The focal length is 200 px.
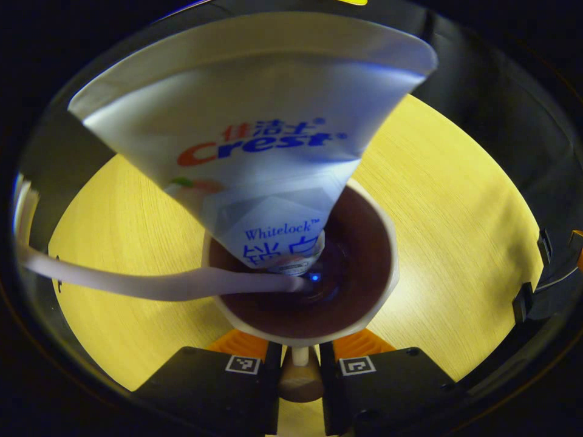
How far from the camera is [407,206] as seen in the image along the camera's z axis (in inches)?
7.66

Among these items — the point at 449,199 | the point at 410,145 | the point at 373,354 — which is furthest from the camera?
the point at 410,145

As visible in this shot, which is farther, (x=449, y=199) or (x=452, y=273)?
(x=449, y=199)

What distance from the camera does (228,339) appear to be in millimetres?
83

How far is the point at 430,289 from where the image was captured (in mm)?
156

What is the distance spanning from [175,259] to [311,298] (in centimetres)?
15.9

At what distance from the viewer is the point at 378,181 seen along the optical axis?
8.21 inches

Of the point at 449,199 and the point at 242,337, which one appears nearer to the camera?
the point at 242,337

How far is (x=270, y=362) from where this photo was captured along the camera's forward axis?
0.211 ft

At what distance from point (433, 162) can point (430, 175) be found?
34 mm

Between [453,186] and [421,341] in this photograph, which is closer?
[421,341]

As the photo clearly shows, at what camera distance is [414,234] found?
0.181 meters

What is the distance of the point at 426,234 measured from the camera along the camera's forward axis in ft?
0.591

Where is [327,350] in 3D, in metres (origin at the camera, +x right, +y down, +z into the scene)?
(0.016, 0.072, 0.072)

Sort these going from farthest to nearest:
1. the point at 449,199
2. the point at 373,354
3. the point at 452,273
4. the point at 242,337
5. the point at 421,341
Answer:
1. the point at 449,199
2. the point at 452,273
3. the point at 421,341
4. the point at 242,337
5. the point at 373,354

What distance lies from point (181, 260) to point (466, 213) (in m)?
0.364

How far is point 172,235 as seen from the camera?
0.196 metres

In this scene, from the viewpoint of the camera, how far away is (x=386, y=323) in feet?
0.486

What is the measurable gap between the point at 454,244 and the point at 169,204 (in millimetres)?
357

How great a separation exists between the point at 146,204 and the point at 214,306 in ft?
0.596

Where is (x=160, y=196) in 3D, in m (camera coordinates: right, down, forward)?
(-0.177, -0.034, 0.218)

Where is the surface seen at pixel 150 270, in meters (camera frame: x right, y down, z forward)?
(-0.169, 0.068, 0.180)

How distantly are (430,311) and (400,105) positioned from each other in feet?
1.296
